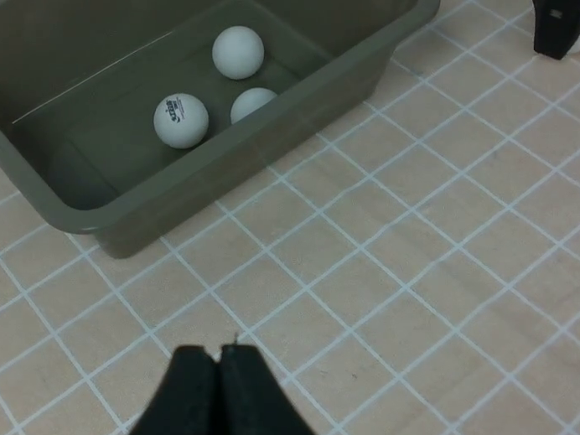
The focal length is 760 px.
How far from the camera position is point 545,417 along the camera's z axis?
443mm

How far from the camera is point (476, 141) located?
1.871 ft

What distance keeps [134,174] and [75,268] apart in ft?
0.282

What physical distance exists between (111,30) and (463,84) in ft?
0.919

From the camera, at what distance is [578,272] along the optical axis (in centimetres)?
50.2

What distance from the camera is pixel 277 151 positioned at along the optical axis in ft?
1.751

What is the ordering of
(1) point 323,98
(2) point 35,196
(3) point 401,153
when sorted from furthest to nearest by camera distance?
(3) point 401,153
(1) point 323,98
(2) point 35,196

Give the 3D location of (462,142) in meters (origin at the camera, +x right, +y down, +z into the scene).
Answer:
(0.124, -0.054, 0.569)

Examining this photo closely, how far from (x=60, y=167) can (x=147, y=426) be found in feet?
1.595

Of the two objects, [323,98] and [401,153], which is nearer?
[323,98]

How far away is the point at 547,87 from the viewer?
0.605m

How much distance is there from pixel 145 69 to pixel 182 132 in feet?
0.361

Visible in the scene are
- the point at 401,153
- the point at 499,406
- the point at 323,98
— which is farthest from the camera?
the point at 401,153

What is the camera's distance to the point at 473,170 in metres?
0.553

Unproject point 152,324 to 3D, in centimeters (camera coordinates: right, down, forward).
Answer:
(-8.6, 6.8, 47.0)

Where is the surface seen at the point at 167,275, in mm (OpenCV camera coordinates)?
(-81, 38, 493)

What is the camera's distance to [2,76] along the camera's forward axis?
21.51 inches

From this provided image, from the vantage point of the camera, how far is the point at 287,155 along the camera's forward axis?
1.827ft

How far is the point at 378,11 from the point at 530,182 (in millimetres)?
161

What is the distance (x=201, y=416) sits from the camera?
0.091 metres

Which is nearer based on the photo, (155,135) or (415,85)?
(155,135)

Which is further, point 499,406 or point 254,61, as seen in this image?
point 254,61

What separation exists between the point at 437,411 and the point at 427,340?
0.044 meters
